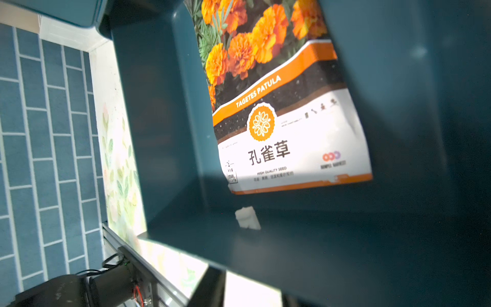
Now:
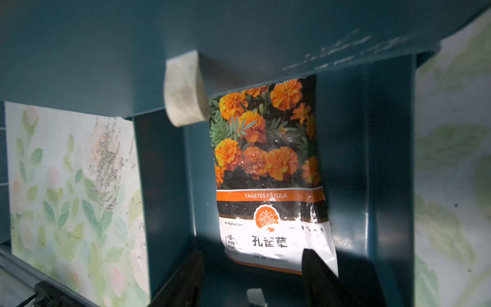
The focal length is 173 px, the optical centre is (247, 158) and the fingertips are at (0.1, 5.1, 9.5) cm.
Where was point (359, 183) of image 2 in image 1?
[396, 8]
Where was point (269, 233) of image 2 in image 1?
[266, 141]
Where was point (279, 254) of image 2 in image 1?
[281, 166]
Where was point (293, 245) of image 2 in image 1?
[297, 147]
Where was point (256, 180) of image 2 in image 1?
[245, 79]
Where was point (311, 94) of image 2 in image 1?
out of view
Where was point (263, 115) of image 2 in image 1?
out of view
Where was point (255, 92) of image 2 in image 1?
out of view
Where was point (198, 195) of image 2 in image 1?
[199, 130]
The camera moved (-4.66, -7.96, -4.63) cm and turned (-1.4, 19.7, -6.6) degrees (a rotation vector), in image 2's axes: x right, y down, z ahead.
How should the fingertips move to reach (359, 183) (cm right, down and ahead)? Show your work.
Same point in image 1: (396, 8)
Lens distortion: small
Corrected for the turn = (396, 8) rotated by (1.4, -19.7, 6.6) degrees = (328, 44)
Disparity in y = 44 - 183 = -139 px
Pixels from centre = 44 - 158 = -114 px
Depth = (focal length * move down - pixels from centre * move ahead) / disparity = (173 * (-7.96) - (-114) * (-4.63)) / (-139) = (-1377.08 - 527.82) / (-139) = -1904.9 / (-139) = 13.7 cm
Right of the camera: about 8.9 cm
Down from the camera: about 1.8 cm
Offset = (right, down, depth) - fingertips = (8.9, 1.8, 13.7) - (0.1, 5.1, 9.5) = (8.8, -3.3, 4.2) cm
Between the fingers? no
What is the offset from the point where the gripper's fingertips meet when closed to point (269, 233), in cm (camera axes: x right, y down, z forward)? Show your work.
Same point in image 1: (266, 141)
Lens distortion: small
Corrected for the turn = (266, 141) rotated by (1.4, -19.7, 6.6) degrees = (208, 135)
Disparity in y = 135 - 233 = -98 px
Pixels from centre = 135 - 158 = -23 px
Depth = (focal length * move down - pixels from centre * move ahead) / disparity = (173 * (-7.96) - (-23) * (-4.63)) / (-98) = (-1377.08 - 106.49) / (-98) = -1483.57 / (-98) = 15.1 cm
Right of the camera: about 2.0 cm
Down from the camera: about 6.1 cm
Offset = (right, down, depth) - fingertips = (2.0, 6.1, 15.1) - (0.1, 5.1, 9.5) = (1.9, 1.0, 5.6) cm
Between the fingers? no
